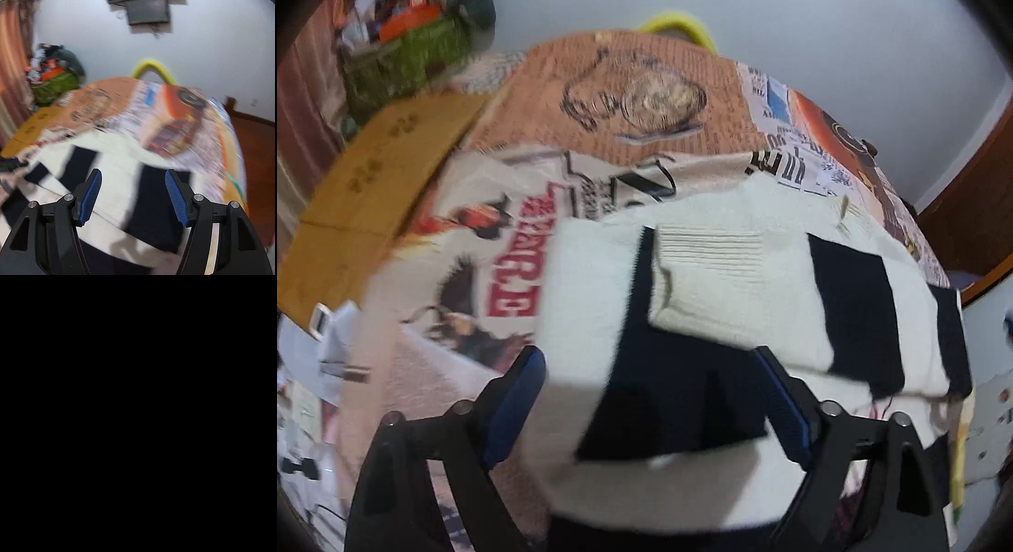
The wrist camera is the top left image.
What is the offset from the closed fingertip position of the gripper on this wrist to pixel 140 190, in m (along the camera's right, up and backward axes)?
(0.010, -0.058, -0.098)

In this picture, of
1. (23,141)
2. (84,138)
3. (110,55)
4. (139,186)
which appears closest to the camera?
(139,186)

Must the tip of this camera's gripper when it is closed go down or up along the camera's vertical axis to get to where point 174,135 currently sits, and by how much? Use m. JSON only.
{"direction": "up", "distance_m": 0.044}

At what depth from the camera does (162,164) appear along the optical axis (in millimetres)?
268

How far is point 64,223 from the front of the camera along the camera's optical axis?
0.161ft

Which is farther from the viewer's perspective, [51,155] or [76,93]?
[76,93]

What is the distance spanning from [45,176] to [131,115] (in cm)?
33.0

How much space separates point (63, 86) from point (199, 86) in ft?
5.153

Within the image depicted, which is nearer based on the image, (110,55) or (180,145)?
(180,145)

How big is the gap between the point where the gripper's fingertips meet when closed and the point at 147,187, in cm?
11.7

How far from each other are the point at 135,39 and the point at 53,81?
101.4 cm

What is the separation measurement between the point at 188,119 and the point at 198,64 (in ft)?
3.251

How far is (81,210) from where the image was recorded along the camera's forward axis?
6.4 centimetres

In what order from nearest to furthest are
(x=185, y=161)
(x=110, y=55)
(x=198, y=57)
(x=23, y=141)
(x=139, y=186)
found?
(x=139, y=186) → (x=185, y=161) → (x=23, y=141) → (x=198, y=57) → (x=110, y=55)

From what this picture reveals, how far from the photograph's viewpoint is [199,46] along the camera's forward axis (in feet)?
3.019

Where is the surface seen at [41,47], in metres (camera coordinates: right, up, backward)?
(-1.357, 1.321, -1.141)

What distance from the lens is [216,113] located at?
1.594ft

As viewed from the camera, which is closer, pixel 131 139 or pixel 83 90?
pixel 131 139

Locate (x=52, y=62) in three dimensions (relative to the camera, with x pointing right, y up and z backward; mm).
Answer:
(-984, 895, -1106)

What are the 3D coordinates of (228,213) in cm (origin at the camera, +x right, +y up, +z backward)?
(5.7, -4.6, -5.6)

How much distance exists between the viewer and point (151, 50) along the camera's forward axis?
1.105 m

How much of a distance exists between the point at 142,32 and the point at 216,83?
91.7cm

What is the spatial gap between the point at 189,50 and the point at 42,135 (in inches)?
53.69

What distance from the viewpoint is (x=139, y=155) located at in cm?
29.2

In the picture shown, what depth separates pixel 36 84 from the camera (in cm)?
119.7

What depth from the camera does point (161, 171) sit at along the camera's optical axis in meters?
0.254

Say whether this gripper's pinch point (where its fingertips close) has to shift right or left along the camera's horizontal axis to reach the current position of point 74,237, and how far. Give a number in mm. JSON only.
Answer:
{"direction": "left", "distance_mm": 25}
